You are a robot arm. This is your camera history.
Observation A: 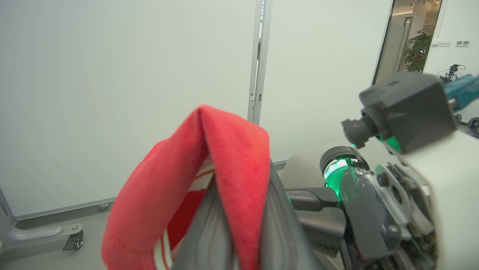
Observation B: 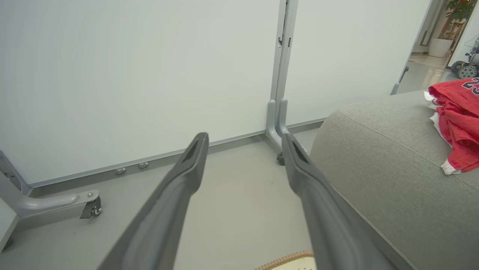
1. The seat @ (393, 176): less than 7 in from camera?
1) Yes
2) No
2) No
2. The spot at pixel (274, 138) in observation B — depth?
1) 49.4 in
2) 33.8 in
2) 33.8 in
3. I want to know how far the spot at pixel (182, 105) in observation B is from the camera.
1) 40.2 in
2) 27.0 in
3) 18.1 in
2) 27.0 in
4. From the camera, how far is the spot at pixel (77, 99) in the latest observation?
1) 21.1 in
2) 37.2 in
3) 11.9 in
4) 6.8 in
1) 21.1 in
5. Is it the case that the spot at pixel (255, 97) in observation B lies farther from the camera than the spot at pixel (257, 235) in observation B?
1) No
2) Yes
2) Yes
